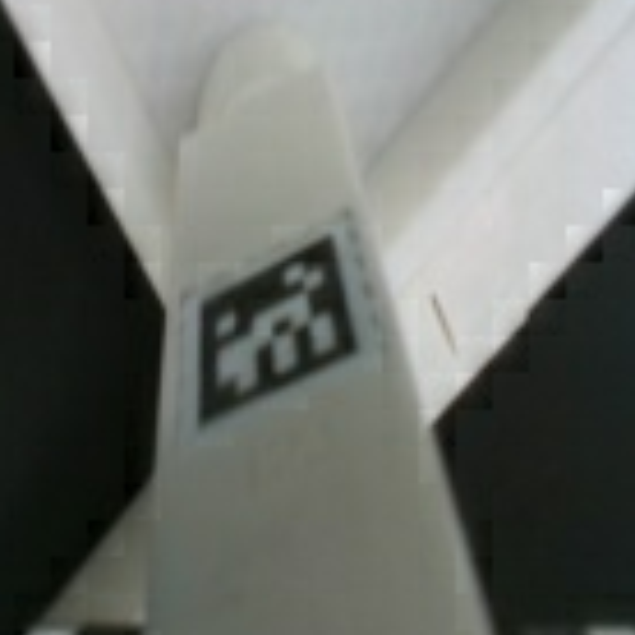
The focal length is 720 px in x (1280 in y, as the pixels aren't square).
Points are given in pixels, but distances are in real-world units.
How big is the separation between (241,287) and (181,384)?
1.2 cm

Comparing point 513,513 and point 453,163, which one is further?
point 513,513

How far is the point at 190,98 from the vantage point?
0.168m

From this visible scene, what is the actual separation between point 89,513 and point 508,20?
0.128 meters

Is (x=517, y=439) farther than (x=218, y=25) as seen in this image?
Yes

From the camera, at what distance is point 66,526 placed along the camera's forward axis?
0.641 feet

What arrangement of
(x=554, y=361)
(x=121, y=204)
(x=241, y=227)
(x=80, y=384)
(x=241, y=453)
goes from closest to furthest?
1. (x=241, y=453)
2. (x=241, y=227)
3. (x=121, y=204)
4. (x=80, y=384)
5. (x=554, y=361)

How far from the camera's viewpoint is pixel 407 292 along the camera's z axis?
0.531ft

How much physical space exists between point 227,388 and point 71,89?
7.0cm

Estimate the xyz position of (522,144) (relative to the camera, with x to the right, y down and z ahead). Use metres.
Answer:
(0.043, -0.021, 0.156)

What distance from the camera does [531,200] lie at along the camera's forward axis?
160mm

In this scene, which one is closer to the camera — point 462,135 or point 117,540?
point 462,135

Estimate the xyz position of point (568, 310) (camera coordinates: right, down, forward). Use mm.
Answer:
(68, -1, 202)

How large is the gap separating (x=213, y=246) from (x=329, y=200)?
17mm

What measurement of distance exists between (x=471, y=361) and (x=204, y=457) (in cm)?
10.0

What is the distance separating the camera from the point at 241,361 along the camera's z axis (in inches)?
3.42

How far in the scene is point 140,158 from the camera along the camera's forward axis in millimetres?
151

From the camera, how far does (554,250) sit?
0.164 meters

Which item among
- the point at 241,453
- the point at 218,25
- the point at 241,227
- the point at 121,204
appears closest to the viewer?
the point at 241,453

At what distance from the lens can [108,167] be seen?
0.464 ft

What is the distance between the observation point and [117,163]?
0.142 metres

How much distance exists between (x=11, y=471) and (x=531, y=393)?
142mm

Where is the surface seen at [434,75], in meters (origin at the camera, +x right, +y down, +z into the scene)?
(0.028, -0.033, 0.175)
